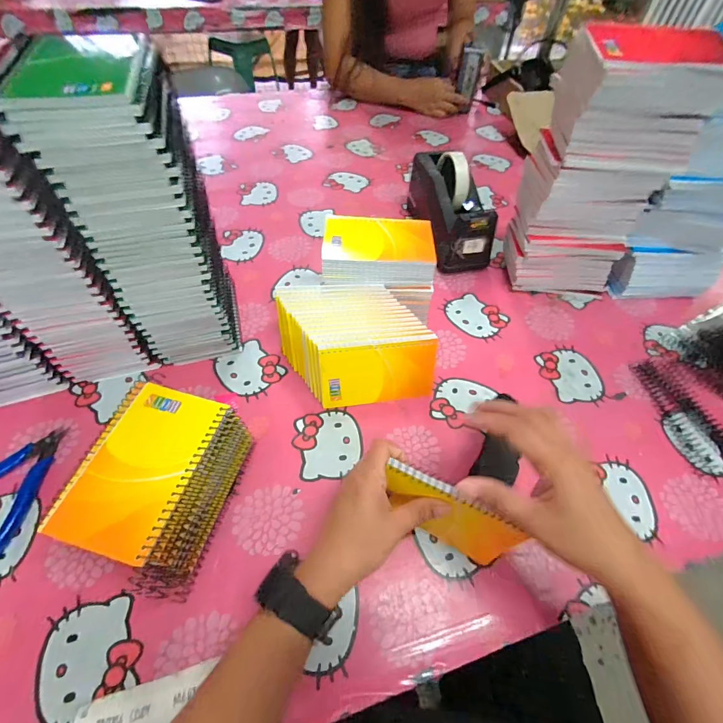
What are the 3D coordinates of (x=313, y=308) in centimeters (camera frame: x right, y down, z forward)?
(-5.5, -6.0, 42.2)

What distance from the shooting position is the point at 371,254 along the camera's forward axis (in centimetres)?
43.9

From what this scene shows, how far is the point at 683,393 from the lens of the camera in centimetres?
46.8

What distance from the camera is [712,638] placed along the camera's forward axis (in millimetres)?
229

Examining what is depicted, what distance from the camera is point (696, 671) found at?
0.227 m

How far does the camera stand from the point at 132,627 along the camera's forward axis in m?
0.309

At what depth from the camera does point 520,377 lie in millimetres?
471

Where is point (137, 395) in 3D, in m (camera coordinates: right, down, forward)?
(-0.199, 0.030, 0.326)

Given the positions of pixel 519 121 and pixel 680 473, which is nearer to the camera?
pixel 680 473

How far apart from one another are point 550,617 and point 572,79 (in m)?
0.521

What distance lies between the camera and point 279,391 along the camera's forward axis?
0.446 m

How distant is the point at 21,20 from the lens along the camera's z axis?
1.342 m

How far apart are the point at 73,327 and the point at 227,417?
203 mm

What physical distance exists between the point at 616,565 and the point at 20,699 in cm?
43.9

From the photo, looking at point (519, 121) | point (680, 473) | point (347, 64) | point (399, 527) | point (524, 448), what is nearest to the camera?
point (524, 448)

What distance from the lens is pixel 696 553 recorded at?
360 millimetres

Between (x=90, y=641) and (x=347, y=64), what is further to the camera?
(x=347, y=64)

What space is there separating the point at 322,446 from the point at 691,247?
0.555 m

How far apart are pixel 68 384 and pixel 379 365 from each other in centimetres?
36.5

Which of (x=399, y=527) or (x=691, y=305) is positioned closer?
(x=399, y=527)

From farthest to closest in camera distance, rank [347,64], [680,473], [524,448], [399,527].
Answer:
1. [347,64]
2. [680,473]
3. [399,527]
4. [524,448]

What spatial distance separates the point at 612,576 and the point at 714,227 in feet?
1.606

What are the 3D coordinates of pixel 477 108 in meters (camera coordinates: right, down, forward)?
(0.298, -0.648, 0.948)
